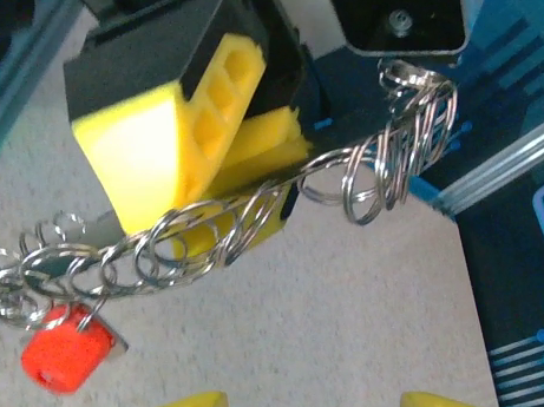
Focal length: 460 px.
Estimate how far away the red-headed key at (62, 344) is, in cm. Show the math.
Real span ≈ 2.0 cm
Opposite edges: (46, 328), (91, 373)
Span in the image = sqrt((91 - 46)^2 + (373 - 328)^2) = 64 px
Distance = focal length * real span / span in the image = 460 * 2.0 / 64 = 14.4 cm
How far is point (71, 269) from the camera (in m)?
0.12
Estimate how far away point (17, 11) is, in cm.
32.2
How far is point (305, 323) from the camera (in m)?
0.52
